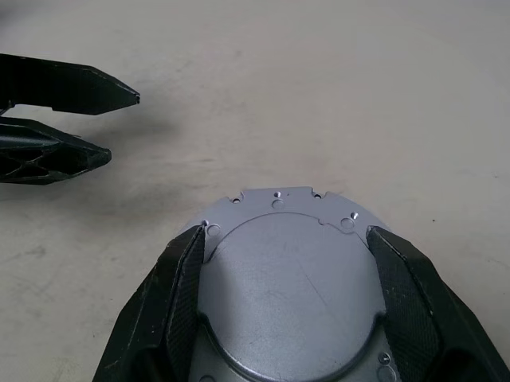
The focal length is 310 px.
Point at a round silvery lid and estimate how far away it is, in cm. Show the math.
Location: (291, 302)
Opposite edges: (199, 288), (379, 282)
Apparent size = √((379 − 199)² + (288 − 282)²) = 180 px
Real size ≈ 5.3 cm
Depth = focal length × real size / apparent size = 310 × 5.3 / 180 = 9.1 cm
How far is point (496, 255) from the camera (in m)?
0.117
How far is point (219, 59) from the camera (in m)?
0.238
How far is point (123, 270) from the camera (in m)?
0.126
